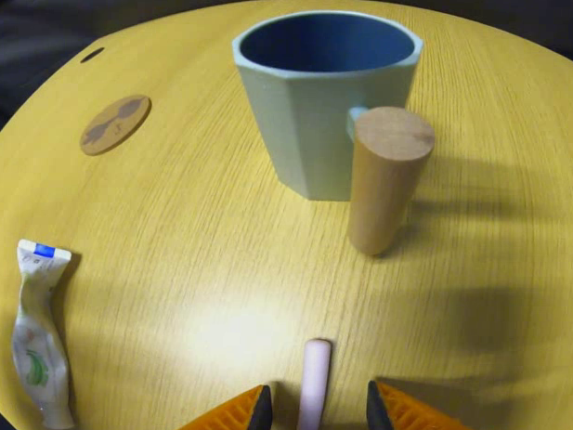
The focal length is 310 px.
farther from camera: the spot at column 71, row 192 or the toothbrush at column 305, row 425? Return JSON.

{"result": "spot at column 71, row 192"}

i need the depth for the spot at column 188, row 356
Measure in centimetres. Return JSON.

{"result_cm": 14.4}

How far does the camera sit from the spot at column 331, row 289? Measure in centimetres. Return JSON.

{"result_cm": 14.9}

